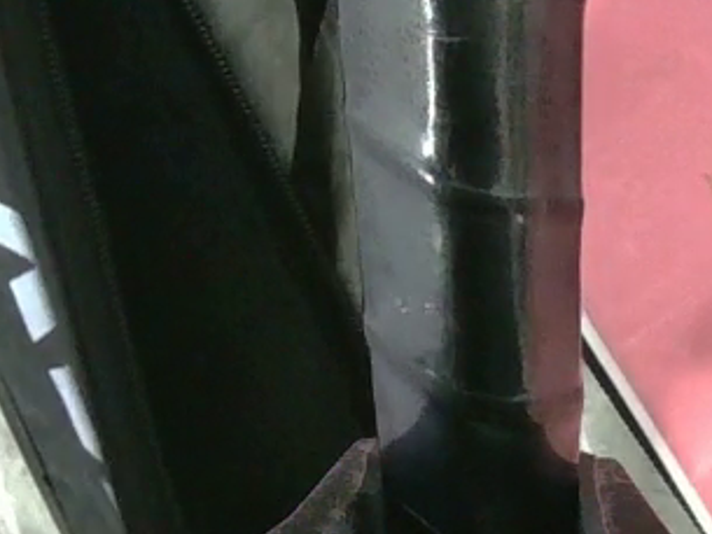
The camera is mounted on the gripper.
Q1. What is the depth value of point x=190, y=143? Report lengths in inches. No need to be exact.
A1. 10 inches

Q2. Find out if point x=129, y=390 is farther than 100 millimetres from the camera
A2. Yes

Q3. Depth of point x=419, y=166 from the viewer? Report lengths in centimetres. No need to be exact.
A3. 11 centimetres

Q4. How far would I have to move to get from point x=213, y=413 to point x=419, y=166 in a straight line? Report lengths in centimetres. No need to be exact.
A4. 14 centimetres

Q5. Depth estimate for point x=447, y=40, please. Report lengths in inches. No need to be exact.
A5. 4 inches

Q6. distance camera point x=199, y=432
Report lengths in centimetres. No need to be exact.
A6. 24 centimetres

